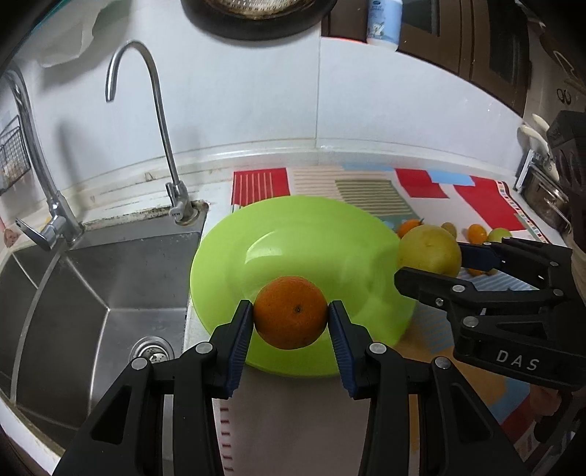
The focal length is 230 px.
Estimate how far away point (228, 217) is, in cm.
25.6
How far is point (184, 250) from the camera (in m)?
0.31
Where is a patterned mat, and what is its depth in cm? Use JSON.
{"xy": [421, 190], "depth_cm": 35.5}
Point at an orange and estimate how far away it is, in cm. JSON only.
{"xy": [290, 312], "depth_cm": 10.6}
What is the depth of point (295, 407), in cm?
13.1
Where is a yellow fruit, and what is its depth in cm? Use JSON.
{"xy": [429, 253], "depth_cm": 12.0}
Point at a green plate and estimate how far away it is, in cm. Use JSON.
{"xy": [293, 238], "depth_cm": 25.2}
